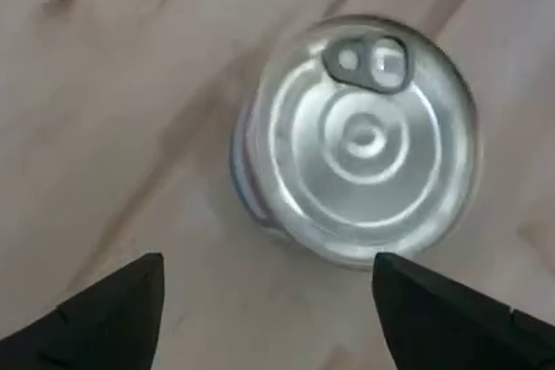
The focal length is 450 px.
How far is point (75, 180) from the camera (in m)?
0.168
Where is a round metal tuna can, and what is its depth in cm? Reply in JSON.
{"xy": [356, 153], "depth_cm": 15.1}
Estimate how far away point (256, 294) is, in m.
0.182
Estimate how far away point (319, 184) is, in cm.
14.7
